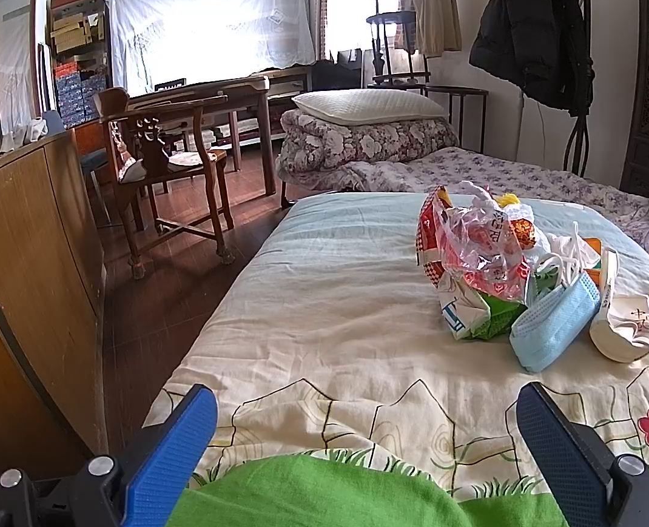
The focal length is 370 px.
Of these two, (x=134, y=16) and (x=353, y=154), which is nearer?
(x=353, y=154)

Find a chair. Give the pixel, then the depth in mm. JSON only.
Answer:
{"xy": [165, 167], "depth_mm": 1305}

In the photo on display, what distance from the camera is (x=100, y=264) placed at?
4.820 feet

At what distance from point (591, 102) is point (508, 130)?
0.507m

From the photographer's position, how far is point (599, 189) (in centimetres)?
98.4

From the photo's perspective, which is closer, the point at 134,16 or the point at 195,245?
the point at 195,245

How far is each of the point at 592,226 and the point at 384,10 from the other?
2389 millimetres

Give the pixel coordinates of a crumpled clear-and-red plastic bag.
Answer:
(473, 248)

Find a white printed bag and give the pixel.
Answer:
(624,327)

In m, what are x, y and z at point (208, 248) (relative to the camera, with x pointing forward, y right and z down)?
(1.652, -0.532, -0.069)

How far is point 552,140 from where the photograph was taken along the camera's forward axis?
140.6cm

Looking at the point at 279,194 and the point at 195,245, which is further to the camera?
the point at 279,194

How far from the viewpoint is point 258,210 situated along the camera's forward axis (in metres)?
2.061

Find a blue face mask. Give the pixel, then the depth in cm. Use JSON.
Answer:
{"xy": [552, 321], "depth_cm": 19.3}

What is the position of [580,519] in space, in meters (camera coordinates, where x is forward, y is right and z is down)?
(0.053, 0.055, 0.056)

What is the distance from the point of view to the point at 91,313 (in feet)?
3.570

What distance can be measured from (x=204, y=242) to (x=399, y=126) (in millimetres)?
1051

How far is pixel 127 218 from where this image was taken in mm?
1432

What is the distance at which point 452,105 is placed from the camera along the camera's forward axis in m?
1.898

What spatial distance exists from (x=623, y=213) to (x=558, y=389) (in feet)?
3.470

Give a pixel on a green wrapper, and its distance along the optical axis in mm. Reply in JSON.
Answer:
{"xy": [482, 318], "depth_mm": 223}

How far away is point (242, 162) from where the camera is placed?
309.7cm
